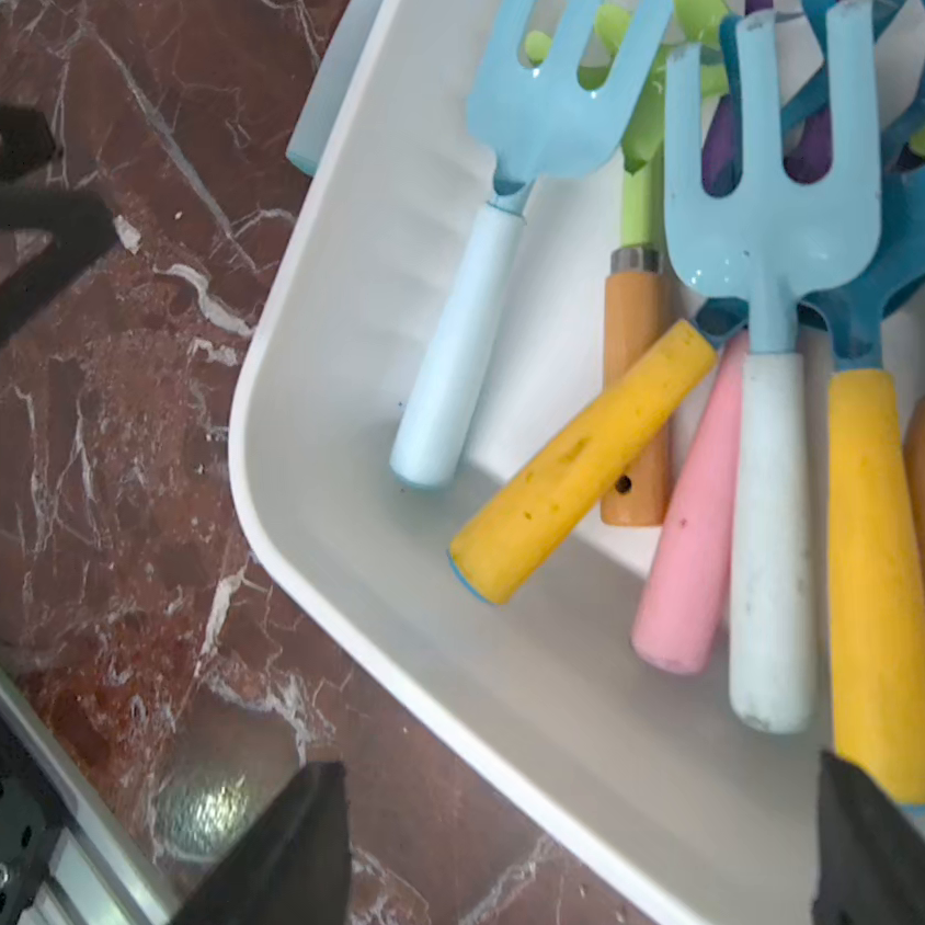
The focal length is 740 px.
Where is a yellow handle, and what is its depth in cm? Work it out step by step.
Pixel: (886, 719)
Edge pixels: (830, 594), (922, 583)
Span in the image = sqrt((922 - 830)^2 + (594 - 583)^2) = 93 px
Physical span ≈ 2.2 cm
Distance from the camera = focal length * physical span / span in the image = 740 * 2.2 / 93 = 17.5 cm
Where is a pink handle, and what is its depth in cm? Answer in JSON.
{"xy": [688, 573], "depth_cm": 22.6}
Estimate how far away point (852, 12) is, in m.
0.20
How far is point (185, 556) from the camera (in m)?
0.36
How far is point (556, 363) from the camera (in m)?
0.28
